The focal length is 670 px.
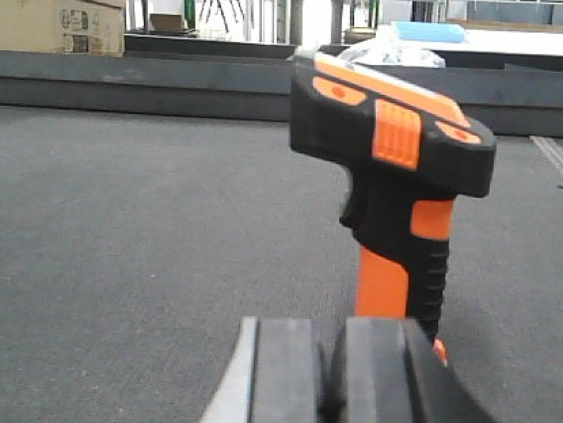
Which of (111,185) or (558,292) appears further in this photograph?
(111,185)

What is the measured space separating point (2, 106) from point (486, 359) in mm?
817

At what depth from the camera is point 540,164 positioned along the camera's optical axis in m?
0.78

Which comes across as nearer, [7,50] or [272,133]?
[272,133]

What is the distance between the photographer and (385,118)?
0.914ft

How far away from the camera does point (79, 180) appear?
2.324 feet

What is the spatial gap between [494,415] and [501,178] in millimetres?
423

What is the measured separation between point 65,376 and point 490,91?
2.234 ft

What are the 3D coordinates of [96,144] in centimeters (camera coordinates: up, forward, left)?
(8.2, 83.0, 22.3)

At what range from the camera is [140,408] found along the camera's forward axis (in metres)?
0.37

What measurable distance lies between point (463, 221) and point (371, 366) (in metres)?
0.54

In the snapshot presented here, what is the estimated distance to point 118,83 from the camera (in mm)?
963

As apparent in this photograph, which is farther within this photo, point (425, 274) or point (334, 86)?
point (425, 274)

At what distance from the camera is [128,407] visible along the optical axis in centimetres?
37.1

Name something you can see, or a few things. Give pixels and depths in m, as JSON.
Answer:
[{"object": "scanner gun", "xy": [392, 175], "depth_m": 0.301}]

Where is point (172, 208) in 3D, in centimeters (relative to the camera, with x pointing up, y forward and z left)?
(0.3, 64.0, 10.2)

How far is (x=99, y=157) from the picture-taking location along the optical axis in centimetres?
78.1

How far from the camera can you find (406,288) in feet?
1.07
